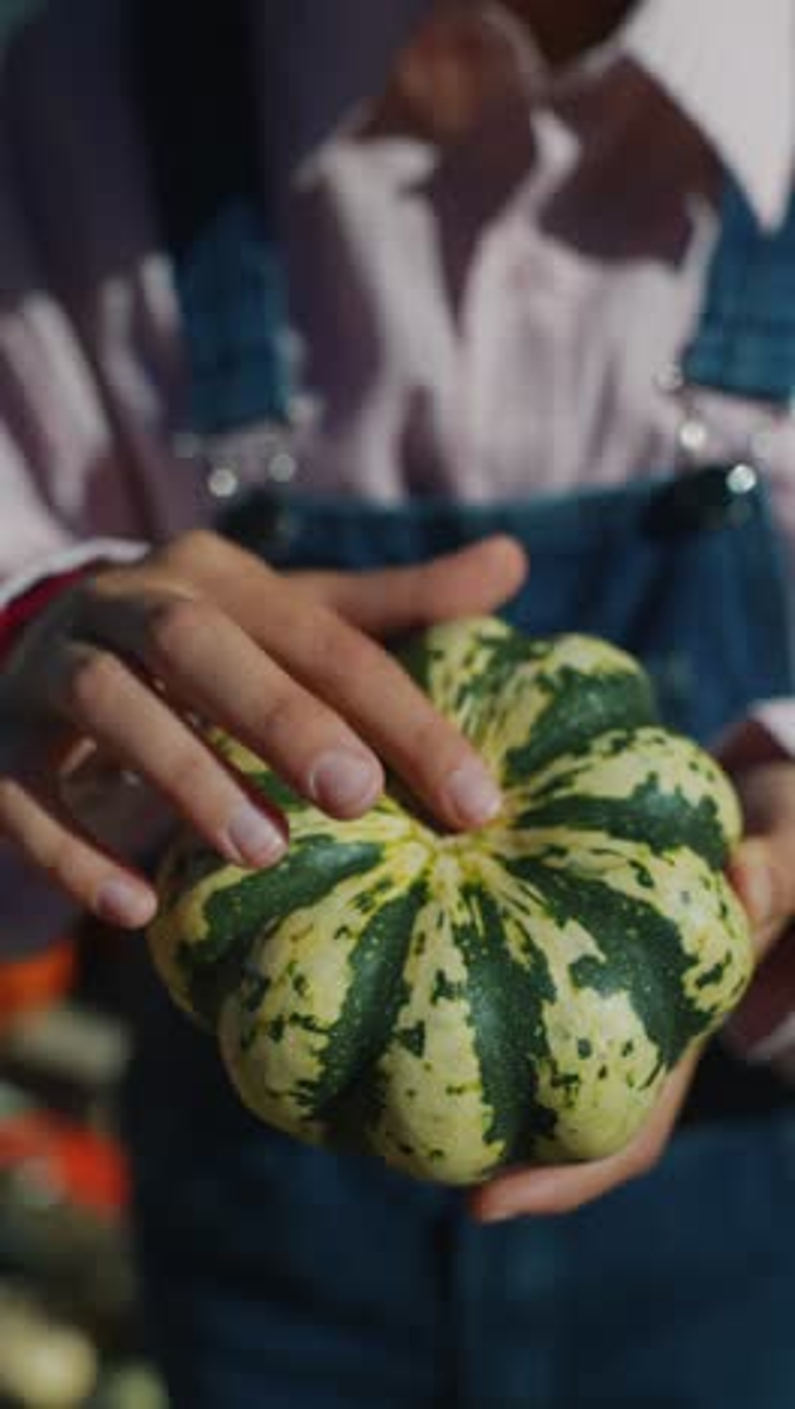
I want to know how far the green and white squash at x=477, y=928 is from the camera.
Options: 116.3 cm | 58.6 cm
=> 58.6 cm
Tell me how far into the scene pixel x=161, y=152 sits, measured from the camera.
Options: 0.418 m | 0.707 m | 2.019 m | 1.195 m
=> 0.707 m
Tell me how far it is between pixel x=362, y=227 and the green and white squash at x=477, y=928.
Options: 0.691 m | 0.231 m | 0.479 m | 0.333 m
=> 0.231 m
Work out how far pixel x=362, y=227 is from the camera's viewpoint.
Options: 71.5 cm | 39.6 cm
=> 71.5 cm
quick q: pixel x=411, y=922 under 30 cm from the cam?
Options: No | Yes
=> No
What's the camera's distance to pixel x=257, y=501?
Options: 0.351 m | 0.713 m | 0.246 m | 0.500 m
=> 0.713 m
